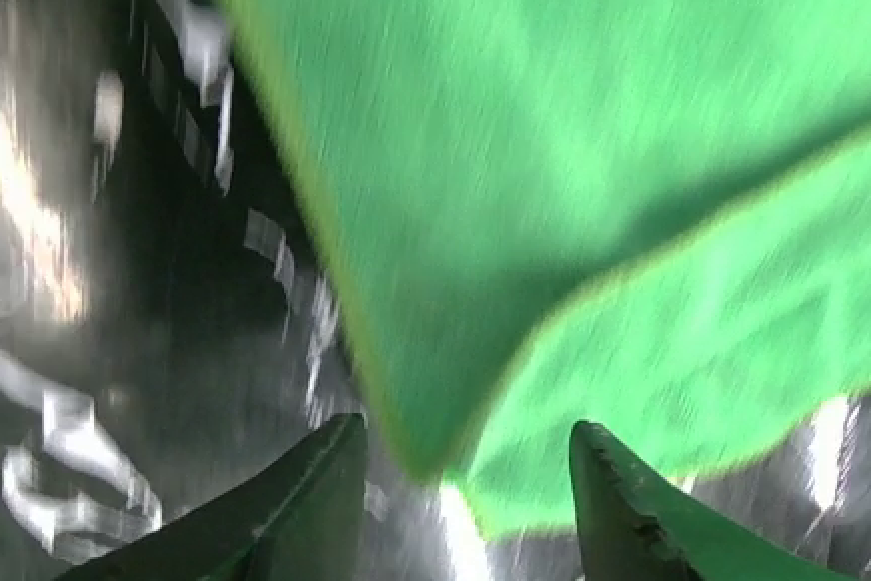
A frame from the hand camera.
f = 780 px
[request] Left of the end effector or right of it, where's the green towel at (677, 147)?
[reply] right
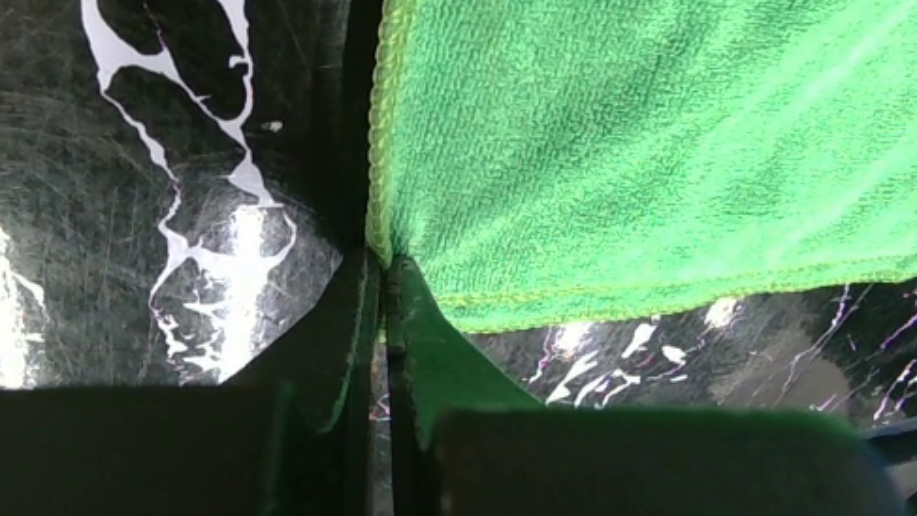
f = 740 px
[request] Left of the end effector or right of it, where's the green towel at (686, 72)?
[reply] right
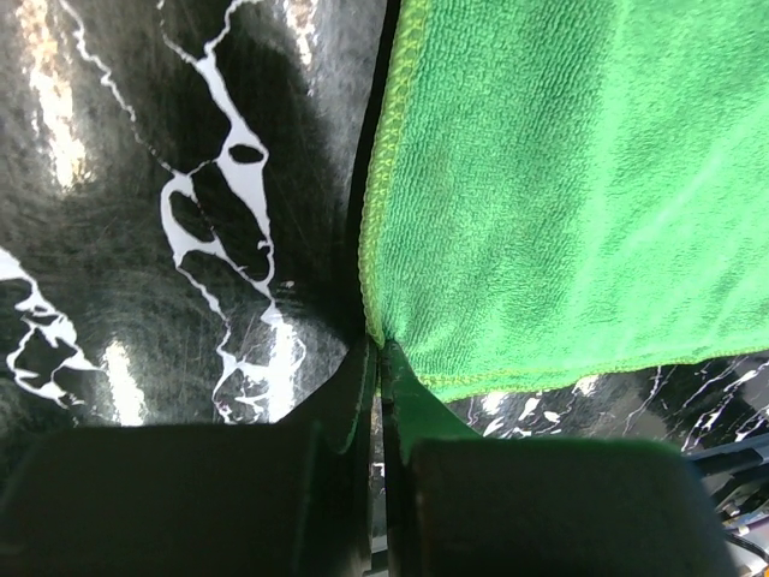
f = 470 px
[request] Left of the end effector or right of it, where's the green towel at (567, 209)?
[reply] right
